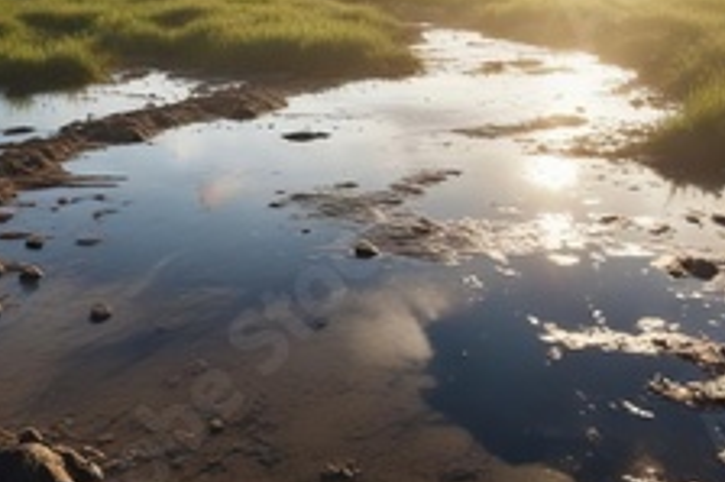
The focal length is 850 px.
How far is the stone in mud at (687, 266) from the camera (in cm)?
535.2
